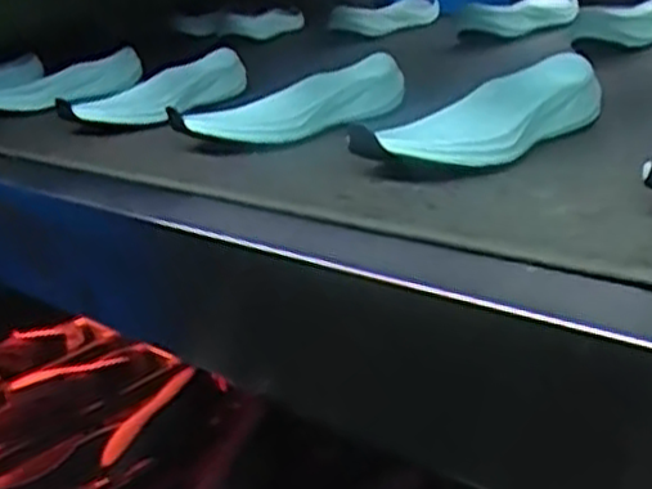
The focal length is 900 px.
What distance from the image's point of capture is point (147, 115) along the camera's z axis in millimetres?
793

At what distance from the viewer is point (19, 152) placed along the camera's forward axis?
83.6cm

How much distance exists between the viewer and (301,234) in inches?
18.46

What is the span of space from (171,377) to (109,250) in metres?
0.544

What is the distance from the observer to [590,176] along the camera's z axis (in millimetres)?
506

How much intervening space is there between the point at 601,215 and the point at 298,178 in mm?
239

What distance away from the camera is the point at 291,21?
3.847 ft

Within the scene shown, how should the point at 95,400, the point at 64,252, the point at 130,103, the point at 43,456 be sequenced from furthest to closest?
1. the point at 95,400
2. the point at 43,456
3. the point at 130,103
4. the point at 64,252

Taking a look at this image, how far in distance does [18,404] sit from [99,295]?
0.637m

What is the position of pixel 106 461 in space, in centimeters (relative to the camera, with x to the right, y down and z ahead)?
(-28.9, 28.5, 118.3)

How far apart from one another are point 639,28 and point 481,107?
35.9 cm

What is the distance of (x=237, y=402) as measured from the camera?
1.259 metres

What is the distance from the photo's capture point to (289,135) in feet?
2.164

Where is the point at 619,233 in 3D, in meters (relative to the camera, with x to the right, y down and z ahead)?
(0.137, -0.005, 0.421)

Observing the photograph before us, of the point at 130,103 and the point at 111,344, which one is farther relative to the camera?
the point at 111,344

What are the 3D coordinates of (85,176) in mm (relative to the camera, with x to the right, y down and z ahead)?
(-192, -54, 718)

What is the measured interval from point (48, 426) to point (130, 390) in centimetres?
14.7

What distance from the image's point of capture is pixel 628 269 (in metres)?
0.381

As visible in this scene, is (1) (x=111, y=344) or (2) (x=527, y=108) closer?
(2) (x=527, y=108)

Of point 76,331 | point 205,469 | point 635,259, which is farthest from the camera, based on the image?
point 76,331

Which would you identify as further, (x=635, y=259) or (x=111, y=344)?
(x=111, y=344)

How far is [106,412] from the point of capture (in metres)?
1.378

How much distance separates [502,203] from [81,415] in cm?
104.7
